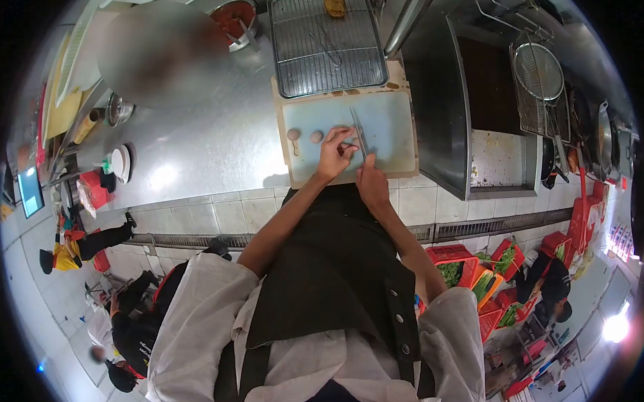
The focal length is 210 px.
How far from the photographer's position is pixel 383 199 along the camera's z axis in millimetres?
490

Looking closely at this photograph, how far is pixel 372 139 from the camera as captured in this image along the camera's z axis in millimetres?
553

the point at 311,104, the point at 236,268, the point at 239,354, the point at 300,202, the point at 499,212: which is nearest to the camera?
the point at 239,354

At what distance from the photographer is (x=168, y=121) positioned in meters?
0.609

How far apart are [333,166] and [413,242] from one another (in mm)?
263

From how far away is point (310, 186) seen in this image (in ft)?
1.634

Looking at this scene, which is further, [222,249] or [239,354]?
[222,249]

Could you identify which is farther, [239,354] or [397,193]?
[397,193]

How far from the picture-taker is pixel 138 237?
2002 millimetres

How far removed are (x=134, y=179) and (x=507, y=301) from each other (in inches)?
123.80

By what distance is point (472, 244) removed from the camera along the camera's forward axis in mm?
1477

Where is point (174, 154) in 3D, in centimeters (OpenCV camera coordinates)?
(-56.4, -18.2, 65.1)

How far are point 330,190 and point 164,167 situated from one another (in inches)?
26.54

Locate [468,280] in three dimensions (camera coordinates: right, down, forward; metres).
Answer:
(1.231, 0.656, 1.359)

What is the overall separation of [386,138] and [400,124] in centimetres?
5.6

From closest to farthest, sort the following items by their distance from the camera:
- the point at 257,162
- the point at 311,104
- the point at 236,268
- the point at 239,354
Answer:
the point at 239,354 → the point at 236,268 → the point at 311,104 → the point at 257,162

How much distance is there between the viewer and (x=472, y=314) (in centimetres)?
26.4

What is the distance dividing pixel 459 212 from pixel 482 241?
0.475 metres

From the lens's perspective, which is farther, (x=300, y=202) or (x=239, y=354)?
(x=300, y=202)

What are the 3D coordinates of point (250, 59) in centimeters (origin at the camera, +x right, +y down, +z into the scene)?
(-22.1, -44.0, 52.0)

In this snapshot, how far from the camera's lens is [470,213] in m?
1.404

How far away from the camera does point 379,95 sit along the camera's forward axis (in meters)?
0.514

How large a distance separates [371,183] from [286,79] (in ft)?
1.231
